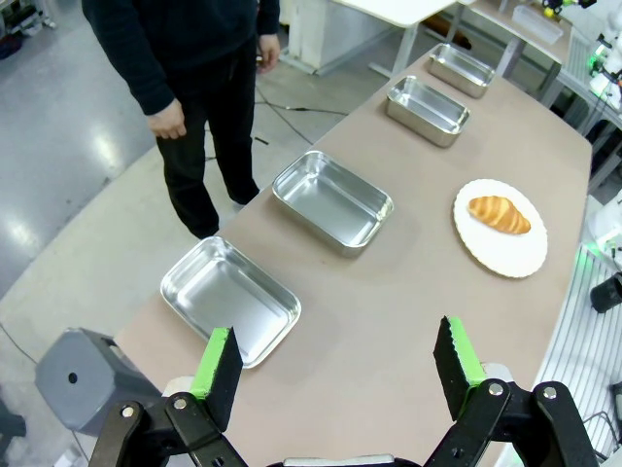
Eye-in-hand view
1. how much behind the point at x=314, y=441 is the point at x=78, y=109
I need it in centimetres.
149.8 cm
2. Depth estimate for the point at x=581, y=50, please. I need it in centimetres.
147.3 cm
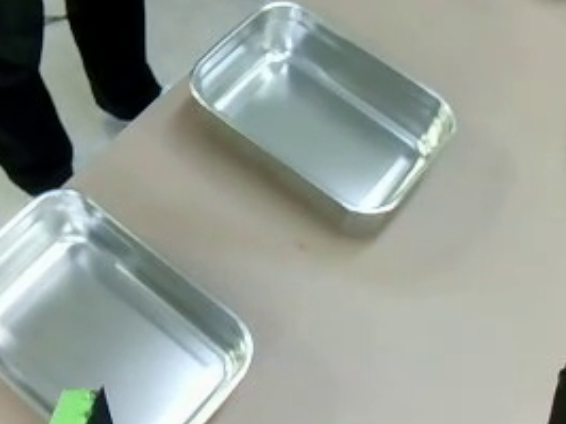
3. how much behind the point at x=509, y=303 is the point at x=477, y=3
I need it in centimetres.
14.2 cm
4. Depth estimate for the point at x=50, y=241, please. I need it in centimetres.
52.5 cm
